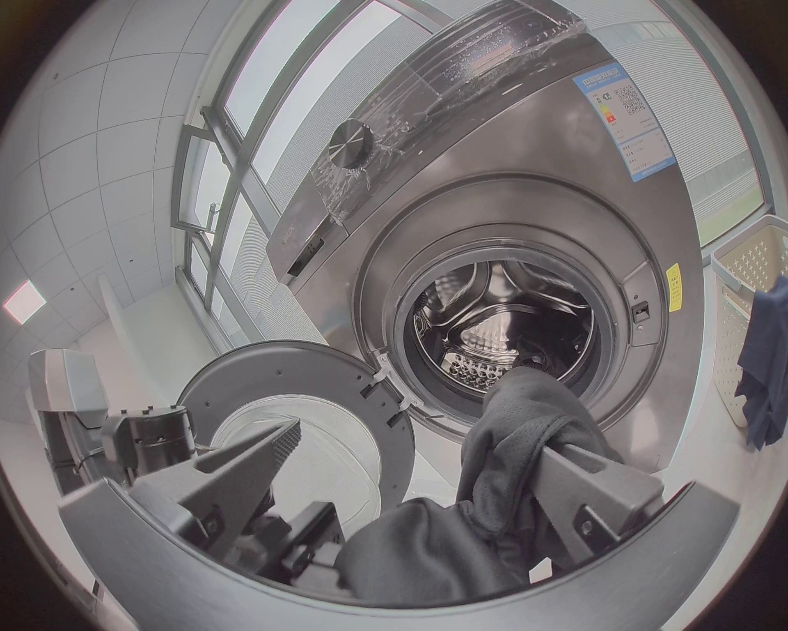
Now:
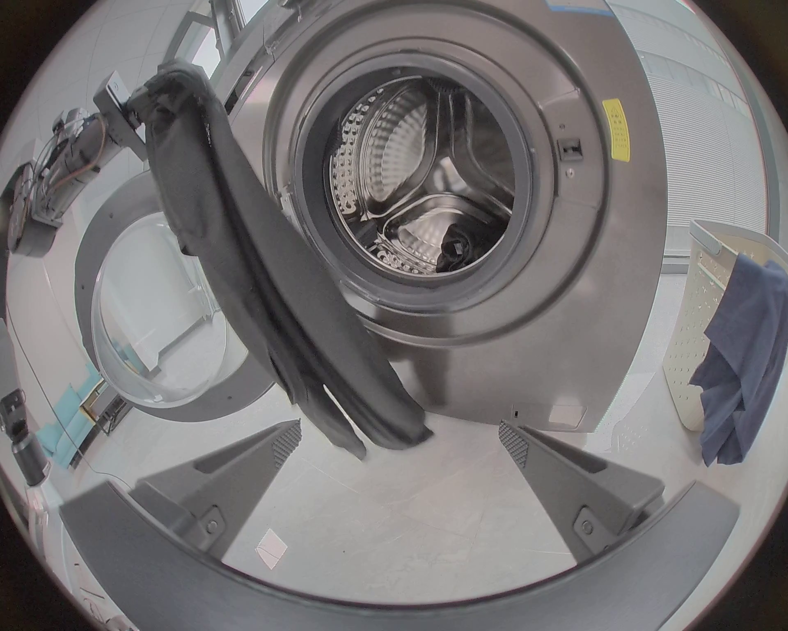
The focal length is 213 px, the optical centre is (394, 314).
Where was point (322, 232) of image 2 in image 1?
[425, 381]
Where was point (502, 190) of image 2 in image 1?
[553, 285]
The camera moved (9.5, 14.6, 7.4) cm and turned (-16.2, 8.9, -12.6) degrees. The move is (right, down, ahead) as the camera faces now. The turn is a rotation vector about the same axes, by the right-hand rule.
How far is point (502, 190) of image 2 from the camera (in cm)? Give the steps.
In image 1: (553, 285)
Lens distortion: too large to triangulate
Estimated depth ≈ 38.4 cm
